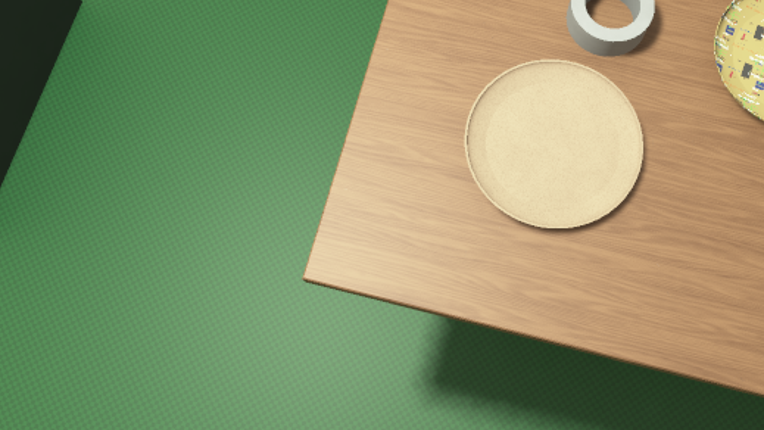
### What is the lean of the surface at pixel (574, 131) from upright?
~90°.

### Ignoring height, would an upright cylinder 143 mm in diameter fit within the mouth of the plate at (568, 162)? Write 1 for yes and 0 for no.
1

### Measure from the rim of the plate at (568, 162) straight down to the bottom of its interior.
~14 mm.

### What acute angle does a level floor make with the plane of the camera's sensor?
~15°.

